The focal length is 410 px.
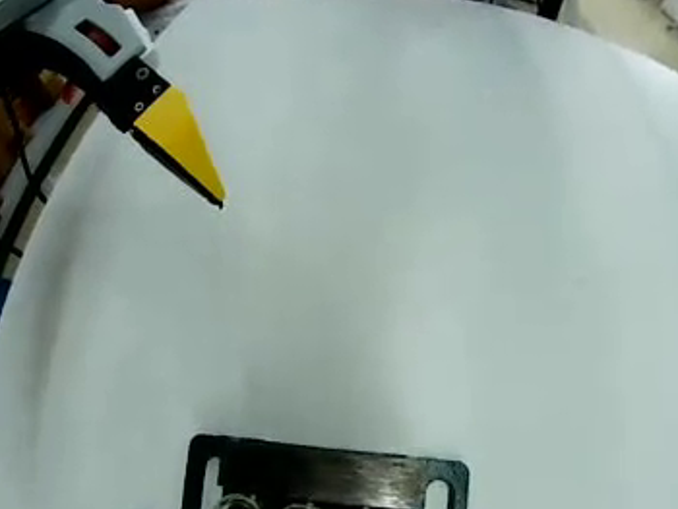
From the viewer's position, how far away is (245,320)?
0.707 ft

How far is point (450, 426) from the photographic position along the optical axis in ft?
0.602

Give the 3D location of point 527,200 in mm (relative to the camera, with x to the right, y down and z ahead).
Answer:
(125, -42, 256)

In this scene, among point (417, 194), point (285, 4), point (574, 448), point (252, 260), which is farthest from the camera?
point (285, 4)

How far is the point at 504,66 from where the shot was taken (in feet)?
1.129

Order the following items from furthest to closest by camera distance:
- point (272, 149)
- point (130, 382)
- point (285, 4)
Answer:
point (285, 4) > point (272, 149) > point (130, 382)

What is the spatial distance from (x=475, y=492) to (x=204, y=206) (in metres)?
0.231

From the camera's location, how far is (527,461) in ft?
0.564

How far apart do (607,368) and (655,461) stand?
6.7 centimetres

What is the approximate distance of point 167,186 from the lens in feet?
0.884

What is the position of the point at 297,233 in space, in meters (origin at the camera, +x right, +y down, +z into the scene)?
(-0.024, -0.013, 0.243)

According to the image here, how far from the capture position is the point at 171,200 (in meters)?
0.263

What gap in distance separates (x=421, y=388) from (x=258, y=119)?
227mm

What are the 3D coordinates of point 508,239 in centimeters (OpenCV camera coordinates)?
(10.4, -1.3, 24.0)

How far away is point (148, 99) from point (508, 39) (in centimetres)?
38.9

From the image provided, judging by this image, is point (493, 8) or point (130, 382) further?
point (493, 8)

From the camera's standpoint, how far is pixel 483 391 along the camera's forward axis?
0.630 feet

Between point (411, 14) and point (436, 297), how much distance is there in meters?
0.345

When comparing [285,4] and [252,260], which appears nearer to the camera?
[252,260]

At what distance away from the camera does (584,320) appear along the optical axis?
8.32 inches

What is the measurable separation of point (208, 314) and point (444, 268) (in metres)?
0.135

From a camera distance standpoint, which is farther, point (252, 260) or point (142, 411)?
point (252, 260)

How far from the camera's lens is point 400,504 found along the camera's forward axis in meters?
0.128
